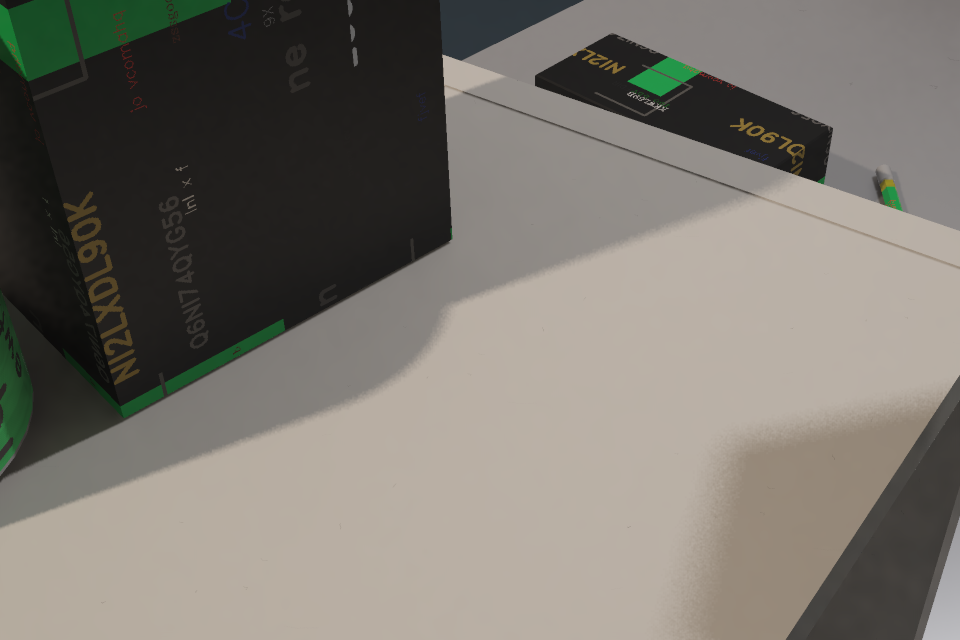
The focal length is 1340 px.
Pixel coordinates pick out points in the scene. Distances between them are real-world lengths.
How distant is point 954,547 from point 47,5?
0.411 metres

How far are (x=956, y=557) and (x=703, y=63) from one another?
381 millimetres

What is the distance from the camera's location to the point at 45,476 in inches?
10.90

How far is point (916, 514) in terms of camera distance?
372mm

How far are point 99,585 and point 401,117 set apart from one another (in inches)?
4.70

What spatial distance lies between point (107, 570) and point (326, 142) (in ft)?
0.327

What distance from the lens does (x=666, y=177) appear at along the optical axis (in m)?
0.352

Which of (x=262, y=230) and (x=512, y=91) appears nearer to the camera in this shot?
(x=262, y=230)

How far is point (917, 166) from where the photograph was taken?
71.3cm

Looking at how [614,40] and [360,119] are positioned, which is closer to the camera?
[360,119]

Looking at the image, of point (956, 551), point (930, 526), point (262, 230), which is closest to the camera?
point (262, 230)

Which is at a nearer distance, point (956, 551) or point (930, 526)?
point (930, 526)

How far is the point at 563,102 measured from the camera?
1.250 feet

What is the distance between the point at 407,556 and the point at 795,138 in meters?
0.428

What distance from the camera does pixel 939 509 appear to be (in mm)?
366

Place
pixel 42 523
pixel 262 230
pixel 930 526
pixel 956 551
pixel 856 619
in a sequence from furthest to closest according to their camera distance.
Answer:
pixel 956 551
pixel 856 619
pixel 930 526
pixel 262 230
pixel 42 523

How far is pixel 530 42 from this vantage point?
827mm

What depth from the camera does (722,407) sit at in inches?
11.27

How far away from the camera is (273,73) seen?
27.0cm

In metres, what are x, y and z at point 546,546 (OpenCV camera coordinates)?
(0.013, 0.044, 0.259)

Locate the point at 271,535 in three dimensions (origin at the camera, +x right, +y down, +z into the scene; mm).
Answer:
(-41, 42, 263)

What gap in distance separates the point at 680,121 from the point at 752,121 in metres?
0.034

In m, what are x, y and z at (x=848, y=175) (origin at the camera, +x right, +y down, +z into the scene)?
(0.195, -0.076, 0.709)
